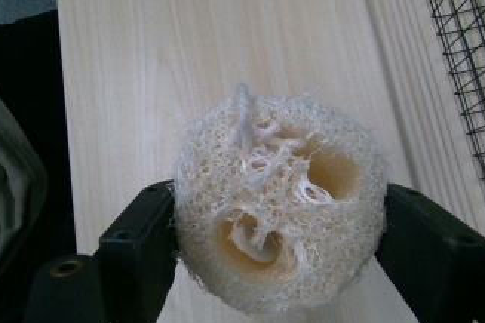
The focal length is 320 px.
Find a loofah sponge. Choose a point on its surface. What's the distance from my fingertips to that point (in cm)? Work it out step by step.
Where the fingertips would meet: pixel (271, 196), depth ~ 11.2 cm
Loofah sponge: pixel (279, 181), depth ~ 7.0 cm
Forward = object depth - fingertip depth = 7.0 - 11.2 = -4.2 cm
Right of the fingertips ~ -0.2 cm
Down from the fingertips ~ -0.6 cm
Distance = sqrt(forward**2 + right**2 + down**2) = sqrt((-4.2)**2 + (-0.2)**2 + (-0.6)**2) = 4.2 cm
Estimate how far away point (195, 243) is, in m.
0.075
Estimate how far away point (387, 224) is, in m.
0.082
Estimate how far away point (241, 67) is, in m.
0.209
